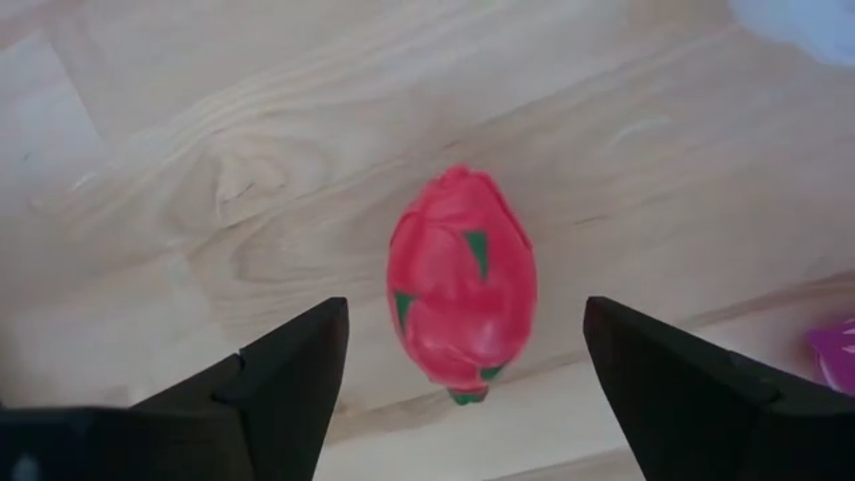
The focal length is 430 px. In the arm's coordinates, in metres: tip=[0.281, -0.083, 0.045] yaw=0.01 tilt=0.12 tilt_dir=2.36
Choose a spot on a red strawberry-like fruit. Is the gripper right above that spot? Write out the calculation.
Red strawberry-like fruit: at (460, 297)
Where the gripper would land: (471, 304)
Offset right in the picture ≈ -0.003 m
Offset up in the picture ≈ 0.002 m
Picture right, in the arm's axes = (cos(yaw), sin(yaw)) = (cos(0.01), sin(0.01)) = (1.000, 0.010)
Picture up, in the arm's axes = (-sin(yaw), cos(yaw)) = (-0.010, 1.000)
Move = offset right · picture right + offset up · picture up = -0.003 · (1.000, 0.010) + 0.002 · (-0.010, 1.000) = (-0.003, 0.002) m
New position = tip + move = (0.281, -0.083) + (-0.003, 0.002) = (0.278, -0.081) m
Distance to move = √((-0.003)² + 0.002²) = 0.004 m
Lined up (within 0.02 m)? 0.004 < 0.02, so yes
